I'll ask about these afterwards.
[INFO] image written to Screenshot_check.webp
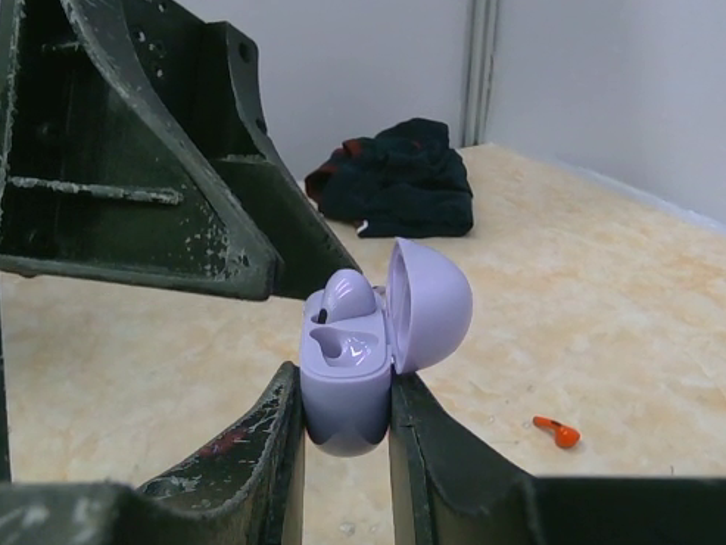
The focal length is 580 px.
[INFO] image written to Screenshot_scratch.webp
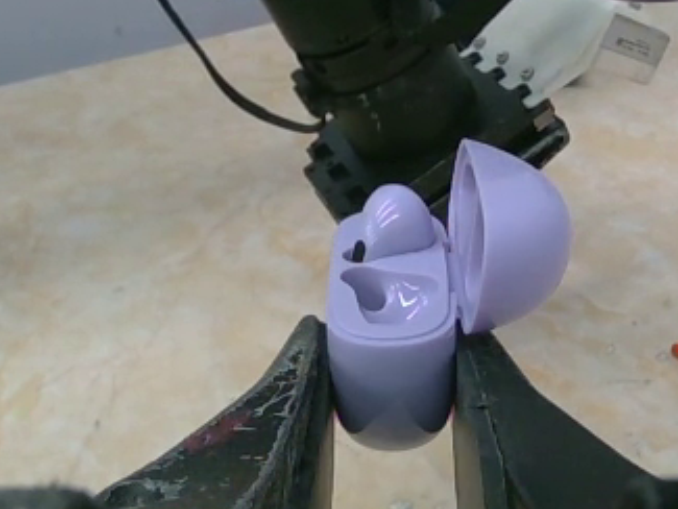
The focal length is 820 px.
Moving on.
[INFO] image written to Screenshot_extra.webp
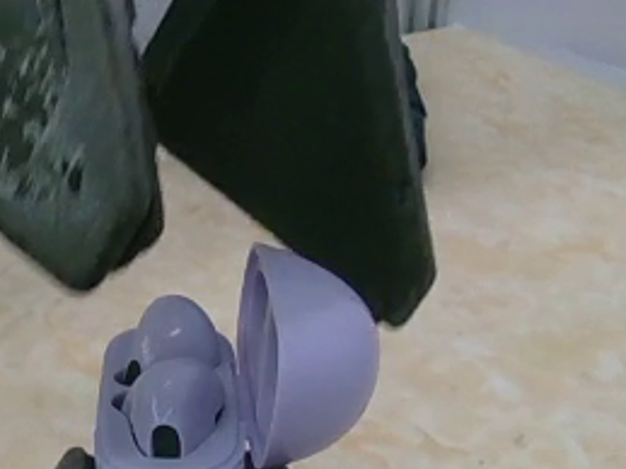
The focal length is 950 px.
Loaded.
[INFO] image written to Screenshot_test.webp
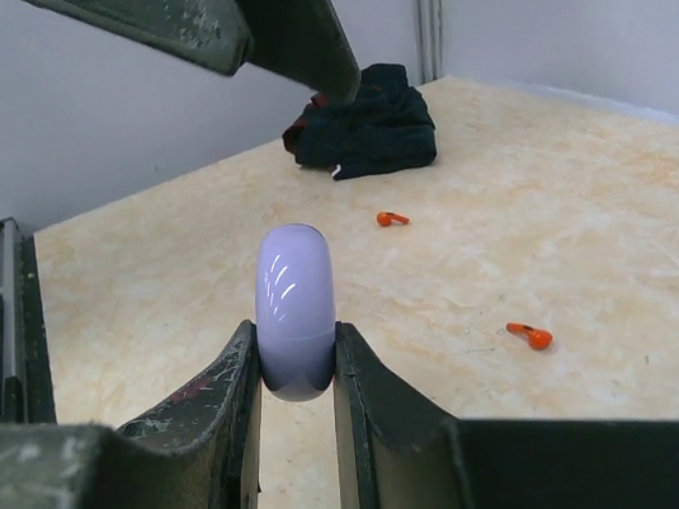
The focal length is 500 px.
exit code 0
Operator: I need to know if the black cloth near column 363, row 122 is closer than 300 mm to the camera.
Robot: nope
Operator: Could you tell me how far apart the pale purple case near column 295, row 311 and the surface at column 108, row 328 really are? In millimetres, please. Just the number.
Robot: 386
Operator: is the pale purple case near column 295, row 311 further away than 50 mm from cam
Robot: yep
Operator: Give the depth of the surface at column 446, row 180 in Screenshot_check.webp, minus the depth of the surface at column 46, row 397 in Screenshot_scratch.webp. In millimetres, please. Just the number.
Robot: 298
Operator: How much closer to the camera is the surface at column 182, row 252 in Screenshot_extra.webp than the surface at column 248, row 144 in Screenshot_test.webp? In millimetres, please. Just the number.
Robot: 270
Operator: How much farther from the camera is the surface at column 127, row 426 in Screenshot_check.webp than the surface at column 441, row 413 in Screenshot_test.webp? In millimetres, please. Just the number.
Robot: 309
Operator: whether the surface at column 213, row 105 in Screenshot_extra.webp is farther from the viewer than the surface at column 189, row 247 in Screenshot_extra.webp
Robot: nope
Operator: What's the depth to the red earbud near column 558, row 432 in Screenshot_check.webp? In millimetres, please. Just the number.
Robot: 369
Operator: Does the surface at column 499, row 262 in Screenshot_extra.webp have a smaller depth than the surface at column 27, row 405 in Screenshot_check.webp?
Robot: nope
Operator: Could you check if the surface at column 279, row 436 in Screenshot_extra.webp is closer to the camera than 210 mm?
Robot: yep
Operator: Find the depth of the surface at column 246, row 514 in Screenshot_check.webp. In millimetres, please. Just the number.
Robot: 62
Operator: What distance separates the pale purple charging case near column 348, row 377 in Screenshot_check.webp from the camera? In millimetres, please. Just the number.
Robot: 119
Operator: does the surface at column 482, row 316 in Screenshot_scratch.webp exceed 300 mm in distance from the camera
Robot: nope
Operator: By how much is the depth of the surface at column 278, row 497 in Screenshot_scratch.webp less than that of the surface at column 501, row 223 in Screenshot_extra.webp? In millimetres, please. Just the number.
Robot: 509
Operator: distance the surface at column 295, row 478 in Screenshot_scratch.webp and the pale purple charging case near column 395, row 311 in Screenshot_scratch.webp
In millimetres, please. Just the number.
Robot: 43
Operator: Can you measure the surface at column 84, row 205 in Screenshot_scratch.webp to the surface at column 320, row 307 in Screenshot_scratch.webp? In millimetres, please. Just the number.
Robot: 187
